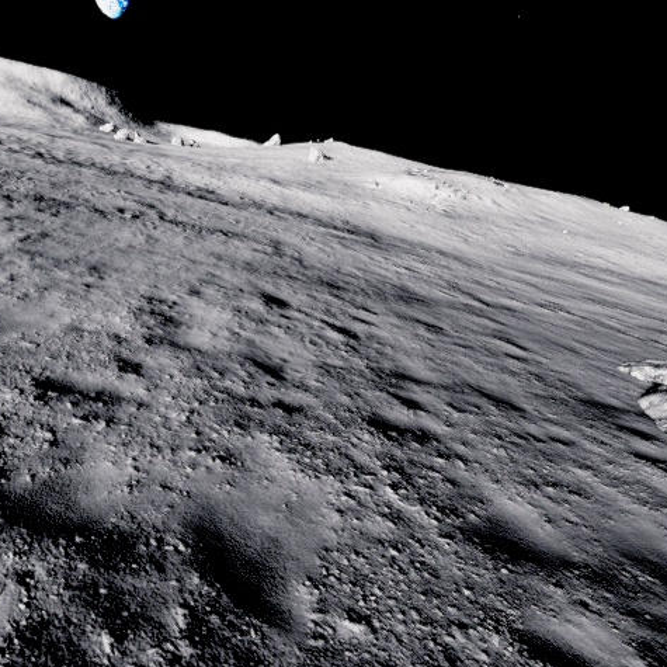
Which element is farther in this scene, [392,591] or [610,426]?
[610,426]

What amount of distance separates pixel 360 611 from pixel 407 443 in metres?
2.69

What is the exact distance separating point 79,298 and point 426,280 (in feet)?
42.4

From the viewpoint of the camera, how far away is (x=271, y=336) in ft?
28.9

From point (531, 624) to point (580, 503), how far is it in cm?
224

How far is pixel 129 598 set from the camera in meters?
3.15

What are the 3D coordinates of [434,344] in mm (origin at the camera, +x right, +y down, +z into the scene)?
(2351, 212, 10334)

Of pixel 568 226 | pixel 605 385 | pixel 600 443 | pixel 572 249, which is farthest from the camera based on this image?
pixel 568 226

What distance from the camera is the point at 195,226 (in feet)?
61.9

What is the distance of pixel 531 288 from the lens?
22.0 meters

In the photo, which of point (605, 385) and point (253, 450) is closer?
point (253, 450)

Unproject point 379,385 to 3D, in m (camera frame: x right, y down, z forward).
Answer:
(0.79, 0.83, 7.57)

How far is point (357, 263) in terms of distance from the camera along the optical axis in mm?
18579

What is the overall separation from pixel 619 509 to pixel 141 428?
5499 millimetres

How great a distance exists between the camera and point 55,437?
469cm

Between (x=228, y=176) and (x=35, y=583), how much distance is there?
4907 centimetres

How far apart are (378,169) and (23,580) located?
2653 inches

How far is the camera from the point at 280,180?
5089 cm

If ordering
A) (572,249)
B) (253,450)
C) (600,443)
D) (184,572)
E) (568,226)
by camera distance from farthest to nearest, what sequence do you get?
(568,226), (572,249), (600,443), (253,450), (184,572)

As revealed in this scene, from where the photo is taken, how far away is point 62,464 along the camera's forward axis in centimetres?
434

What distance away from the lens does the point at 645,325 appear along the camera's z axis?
18820mm

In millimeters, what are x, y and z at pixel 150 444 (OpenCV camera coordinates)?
(-1877, 1118, 4867)
